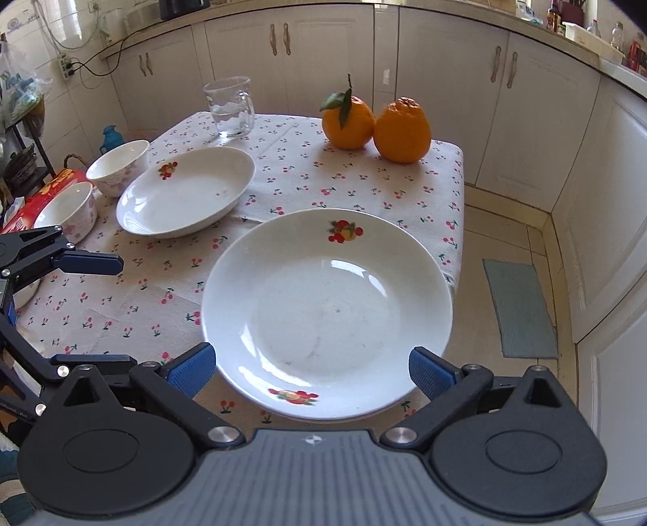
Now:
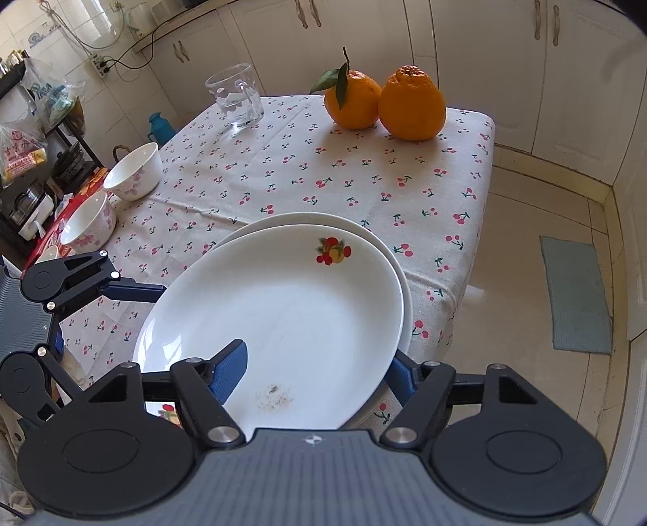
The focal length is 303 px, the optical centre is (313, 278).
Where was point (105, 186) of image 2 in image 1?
[90, 177]
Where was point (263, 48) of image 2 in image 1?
[228, 70]
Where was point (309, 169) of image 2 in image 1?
[310, 179]
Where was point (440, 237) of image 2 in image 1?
[439, 238]
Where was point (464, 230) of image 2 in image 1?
[455, 234]
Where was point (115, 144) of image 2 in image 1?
[67, 153]
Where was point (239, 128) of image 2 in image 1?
[229, 138]
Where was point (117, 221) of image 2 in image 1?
[97, 217]
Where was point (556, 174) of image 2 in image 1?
[497, 204]
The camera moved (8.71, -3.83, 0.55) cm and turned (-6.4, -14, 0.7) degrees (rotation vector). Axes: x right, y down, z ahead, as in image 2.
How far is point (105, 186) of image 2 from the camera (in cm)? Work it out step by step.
Match in image 1: (90, 177)
Lens distortion: too large to triangulate
Estimated depth ≈ 37.5 cm
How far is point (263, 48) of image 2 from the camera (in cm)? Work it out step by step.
Match in image 1: (228, 70)
Lens distortion: too large to triangulate
Estimated depth ≈ 102.5 cm
